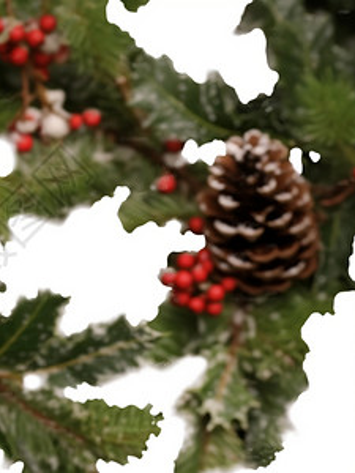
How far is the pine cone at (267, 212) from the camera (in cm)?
97.4
